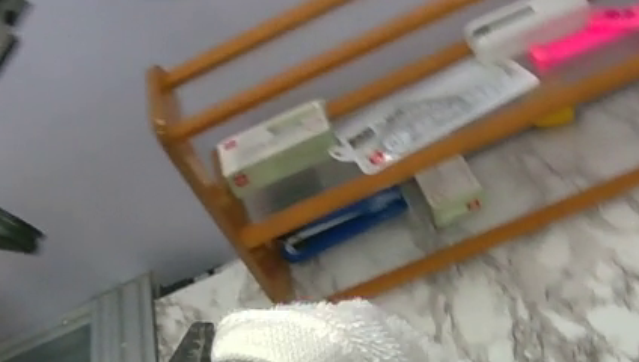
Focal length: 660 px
1. Going by depth from the camera, is the surface at (225, 219) the nearer one relative to the surface at (190, 320)?
1: Yes
2: No
1
2. Given 15 inches, is the surface at (464, 282) nearer the camera than that?
1: Yes
2: No
2
3. How far does the camera sit from the surface at (365, 178)?
1: 23 inches
2: 75 inches
3: 42 inches
1
4. From where this photo was taken, how far away is the surface at (472, 255)?
1: 19 inches
2: 27 inches
3: 39 inches
4: 14 inches
2
5. From the viewpoint of this shot, is the surface at (541, 210) under 15 inches away?
1: Yes
2: No
2
6. Camera-to-surface at (493, 317) range?
1: 39 inches
2: 25 inches
3: 61 inches
2
